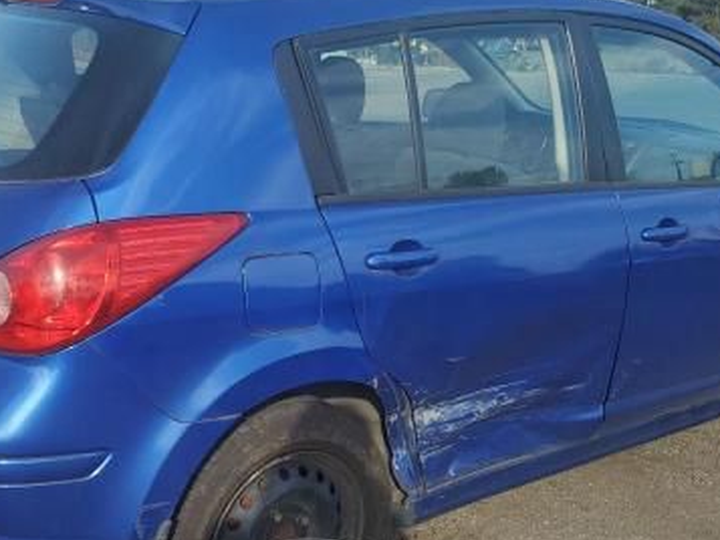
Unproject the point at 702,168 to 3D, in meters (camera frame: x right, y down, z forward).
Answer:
(1.19, -0.35, 3.71)

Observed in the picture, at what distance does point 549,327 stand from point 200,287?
115cm

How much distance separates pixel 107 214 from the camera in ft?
7.82

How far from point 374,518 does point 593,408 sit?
2.84 feet

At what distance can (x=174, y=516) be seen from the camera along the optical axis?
2.52 m

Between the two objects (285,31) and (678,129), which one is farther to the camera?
(678,129)

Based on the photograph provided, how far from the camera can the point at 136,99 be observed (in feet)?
8.29

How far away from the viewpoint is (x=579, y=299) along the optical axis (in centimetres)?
317

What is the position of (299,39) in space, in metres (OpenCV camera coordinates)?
(-0.16, -0.59, 2.76)

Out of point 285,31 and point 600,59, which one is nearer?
point 285,31

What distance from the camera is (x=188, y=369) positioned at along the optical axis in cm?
243

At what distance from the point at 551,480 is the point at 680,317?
2.69 feet

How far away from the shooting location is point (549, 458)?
3.30m

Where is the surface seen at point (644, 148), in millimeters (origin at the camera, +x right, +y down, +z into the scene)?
(933, -399, 3511)

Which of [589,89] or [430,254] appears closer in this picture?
[430,254]

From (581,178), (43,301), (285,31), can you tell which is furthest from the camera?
(581,178)

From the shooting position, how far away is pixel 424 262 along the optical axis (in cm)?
281

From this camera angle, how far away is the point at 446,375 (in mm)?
2930

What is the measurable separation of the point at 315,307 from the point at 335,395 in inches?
11.6

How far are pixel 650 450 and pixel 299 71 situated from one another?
91.5 inches

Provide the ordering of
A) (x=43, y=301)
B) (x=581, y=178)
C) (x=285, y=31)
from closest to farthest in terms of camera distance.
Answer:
1. (x=43, y=301)
2. (x=285, y=31)
3. (x=581, y=178)

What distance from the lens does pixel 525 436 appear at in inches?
126

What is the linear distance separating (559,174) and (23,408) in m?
1.75
